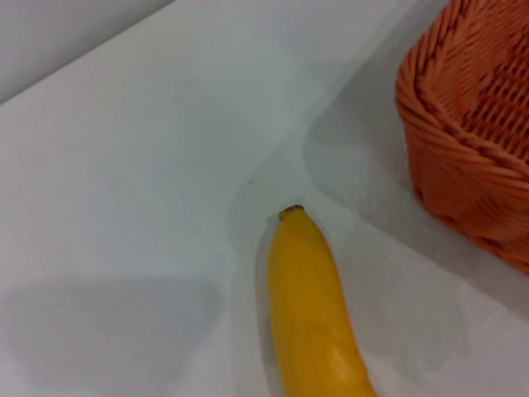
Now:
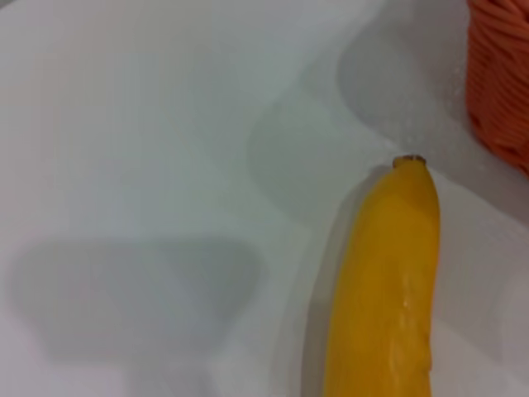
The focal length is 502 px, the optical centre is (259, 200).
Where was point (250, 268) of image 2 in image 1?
[230, 328]
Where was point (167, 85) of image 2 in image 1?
[154, 164]
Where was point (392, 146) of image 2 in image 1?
[350, 214]
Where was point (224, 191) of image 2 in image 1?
[206, 259]
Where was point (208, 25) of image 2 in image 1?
[189, 109]
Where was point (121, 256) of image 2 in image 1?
[116, 322]
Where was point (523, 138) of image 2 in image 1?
[457, 211]
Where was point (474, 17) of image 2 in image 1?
[405, 125]
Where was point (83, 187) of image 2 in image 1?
[81, 260]
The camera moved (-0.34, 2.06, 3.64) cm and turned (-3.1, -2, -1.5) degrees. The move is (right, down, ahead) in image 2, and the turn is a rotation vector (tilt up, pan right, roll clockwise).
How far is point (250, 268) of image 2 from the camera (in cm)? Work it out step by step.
Same point in image 1: (230, 328)
Lens distortion: small
Without the rotation = (230, 328) rotated by (3.1, 2, 1.5) degrees = (245, 299)
Shift in y = 299 - 268 = 31 px
Pixels from centre = 299 - 200 = 99 px
Depth = (focal length * move down - pixels from centre * move ahead) / shift = (502 * 2.06 - 99 * 3.64) / 31 = (1034.12 - 360.36) / 31 = 673.76 / 31 = 21.7 cm
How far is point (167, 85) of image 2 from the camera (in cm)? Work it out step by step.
Same point in image 1: (154, 164)
Lens distortion: small
Without the rotation = (154, 164) rotated by (3.1, 2, 1.5) degrees = (173, 134)
Shift in y = 134 - 85 = 49 px
Pixels from centre = 134 - 200 = -66 px
Depth = (focal length * move down - pixels from centre * move ahead) / shift = (502 * 2.06 - (-66) * 3.64) / 49 = (1034.12 - (-240.24)) / 49 = 1274.36 / 49 = 26.0 cm
